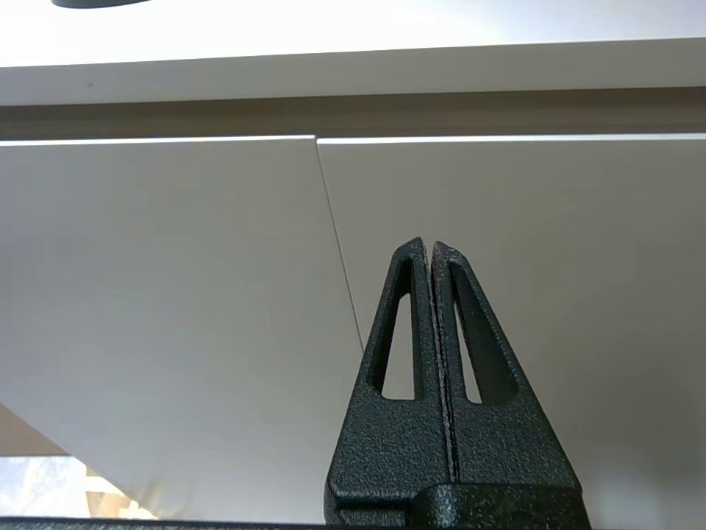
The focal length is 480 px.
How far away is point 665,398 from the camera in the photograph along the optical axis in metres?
0.400

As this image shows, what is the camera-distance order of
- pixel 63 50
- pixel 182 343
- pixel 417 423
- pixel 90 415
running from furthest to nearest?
1. pixel 90 415
2. pixel 182 343
3. pixel 63 50
4. pixel 417 423

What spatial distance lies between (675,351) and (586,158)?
20.1 centimetres

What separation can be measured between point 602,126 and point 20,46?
352 mm

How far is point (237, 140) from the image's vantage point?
0.296 m

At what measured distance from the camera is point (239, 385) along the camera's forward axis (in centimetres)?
51.3

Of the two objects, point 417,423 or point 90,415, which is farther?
point 90,415

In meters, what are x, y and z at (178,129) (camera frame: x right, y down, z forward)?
(-0.107, -0.084, 0.304)

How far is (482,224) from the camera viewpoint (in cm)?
30.3

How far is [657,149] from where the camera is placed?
0.808 feet

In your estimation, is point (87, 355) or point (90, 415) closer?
point (87, 355)

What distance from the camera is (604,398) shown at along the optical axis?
1.365 feet

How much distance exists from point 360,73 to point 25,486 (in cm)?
136.9

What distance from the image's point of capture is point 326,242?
34.2 cm

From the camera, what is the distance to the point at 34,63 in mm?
290

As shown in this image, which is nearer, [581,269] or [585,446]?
[581,269]

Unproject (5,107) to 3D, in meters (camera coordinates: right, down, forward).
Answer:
(-0.218, -0.100, 0.320)

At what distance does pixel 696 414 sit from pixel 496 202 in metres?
0.308

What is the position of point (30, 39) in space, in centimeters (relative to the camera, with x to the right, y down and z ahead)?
(-20.4, -14.3, 32.1)

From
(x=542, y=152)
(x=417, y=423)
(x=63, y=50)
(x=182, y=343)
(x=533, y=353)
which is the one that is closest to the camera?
(x=417, y=423)

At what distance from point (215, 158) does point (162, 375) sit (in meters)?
0.307

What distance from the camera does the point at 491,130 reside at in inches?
10.44

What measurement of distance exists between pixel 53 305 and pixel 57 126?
0.208 m
